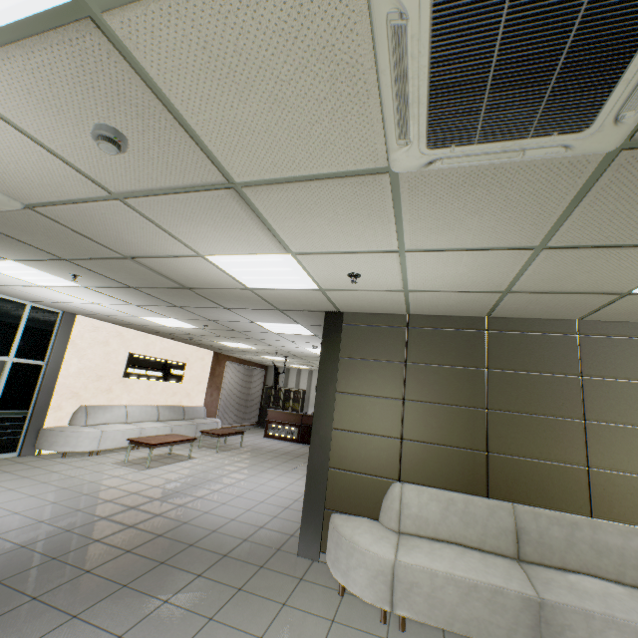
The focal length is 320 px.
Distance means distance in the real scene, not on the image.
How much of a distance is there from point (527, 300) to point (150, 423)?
10040 mm

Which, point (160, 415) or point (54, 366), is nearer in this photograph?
point (54, 366)

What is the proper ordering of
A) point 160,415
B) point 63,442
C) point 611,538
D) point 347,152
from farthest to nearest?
1. point 160,415
2. point 63,442
3. point 611,538
4. point 347,152

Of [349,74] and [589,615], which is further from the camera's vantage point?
[589,615]

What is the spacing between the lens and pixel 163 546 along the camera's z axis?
3.96 meters

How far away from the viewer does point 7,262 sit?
432cm

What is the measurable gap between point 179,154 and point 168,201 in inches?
23.8

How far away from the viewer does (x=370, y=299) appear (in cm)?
406

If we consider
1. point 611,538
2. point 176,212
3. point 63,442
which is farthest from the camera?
point 63,442

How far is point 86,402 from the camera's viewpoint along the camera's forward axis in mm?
8281

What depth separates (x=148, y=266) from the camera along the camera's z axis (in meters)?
3.81

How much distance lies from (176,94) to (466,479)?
14.8 feet

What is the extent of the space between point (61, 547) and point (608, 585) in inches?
224

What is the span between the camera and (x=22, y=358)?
698 cm

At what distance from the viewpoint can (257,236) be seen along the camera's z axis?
273cm

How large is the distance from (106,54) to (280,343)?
303 inches

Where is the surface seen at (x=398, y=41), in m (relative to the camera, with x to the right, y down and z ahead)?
(0.27, -0.95, 1.09)

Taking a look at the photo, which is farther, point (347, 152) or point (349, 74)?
point (347, 152)

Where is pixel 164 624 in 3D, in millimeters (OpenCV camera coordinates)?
(-1314, 2606, 2721)

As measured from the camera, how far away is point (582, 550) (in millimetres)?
3193

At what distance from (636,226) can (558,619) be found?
315 centimetres

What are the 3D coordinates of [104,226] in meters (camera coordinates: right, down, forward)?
(-1.94, -0.83, 2.88)

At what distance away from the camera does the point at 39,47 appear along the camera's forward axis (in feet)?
4.29
